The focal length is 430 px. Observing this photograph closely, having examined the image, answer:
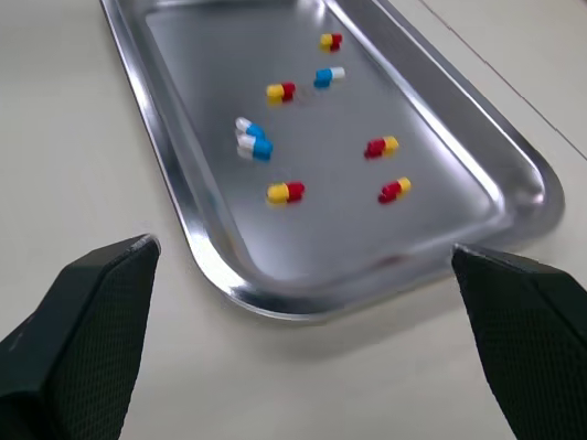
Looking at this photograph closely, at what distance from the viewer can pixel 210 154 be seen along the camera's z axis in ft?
0.83

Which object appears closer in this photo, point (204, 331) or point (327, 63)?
point (204, 331)

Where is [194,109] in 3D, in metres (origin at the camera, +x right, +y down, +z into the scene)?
(-0.064, -0.071, 0.274)

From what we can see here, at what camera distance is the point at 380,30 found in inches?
13.62

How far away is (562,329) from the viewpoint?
0.07 metres

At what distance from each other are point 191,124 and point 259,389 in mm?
166

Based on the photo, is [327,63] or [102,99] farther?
[327,63]

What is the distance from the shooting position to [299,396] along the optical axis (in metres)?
0.17

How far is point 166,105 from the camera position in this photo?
258mm

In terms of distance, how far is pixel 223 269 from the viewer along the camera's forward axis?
7.16 inches

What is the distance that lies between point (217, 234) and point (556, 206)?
19.1 centimetres

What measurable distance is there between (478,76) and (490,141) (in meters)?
0.10

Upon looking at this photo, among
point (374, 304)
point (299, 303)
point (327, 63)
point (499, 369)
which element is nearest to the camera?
point (499, 369)

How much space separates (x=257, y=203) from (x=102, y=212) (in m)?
0.08

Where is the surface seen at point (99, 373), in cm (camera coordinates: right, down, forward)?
(-3.1, 2.4, 6.6)

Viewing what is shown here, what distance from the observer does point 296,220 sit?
0.24m

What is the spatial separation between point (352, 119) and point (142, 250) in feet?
0.76

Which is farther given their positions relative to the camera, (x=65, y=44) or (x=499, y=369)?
(x=65, y=44)

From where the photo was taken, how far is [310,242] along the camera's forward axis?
0.23 meters

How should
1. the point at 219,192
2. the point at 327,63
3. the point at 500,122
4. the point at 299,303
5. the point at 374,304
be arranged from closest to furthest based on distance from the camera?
1. the point at 299,303
2. the point at 374,304
3. the point at 219,192
4. the point at 500,122
5. the point at 327,63

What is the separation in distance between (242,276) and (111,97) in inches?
6.19

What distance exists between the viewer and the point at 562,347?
6.7 centimetres

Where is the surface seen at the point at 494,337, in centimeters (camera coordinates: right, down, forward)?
(4.0, 2.3, 8.7)
